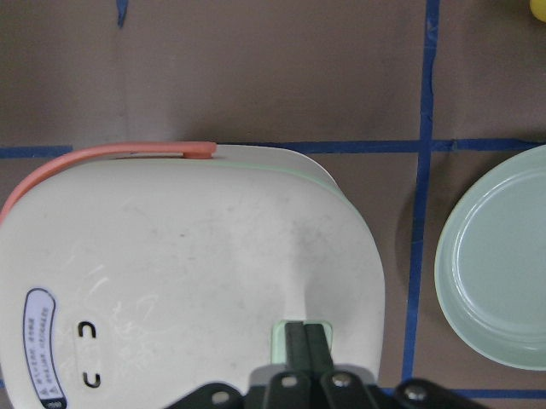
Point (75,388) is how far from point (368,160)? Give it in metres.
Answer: ~0.257 metres
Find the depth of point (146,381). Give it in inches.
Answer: ~6.9 inches
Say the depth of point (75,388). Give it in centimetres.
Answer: ~17.7 centimetres
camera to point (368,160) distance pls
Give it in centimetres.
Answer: ~33.1 centimetres
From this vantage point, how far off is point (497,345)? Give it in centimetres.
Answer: ~34.8 centimetres
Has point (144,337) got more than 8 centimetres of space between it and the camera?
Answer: yes
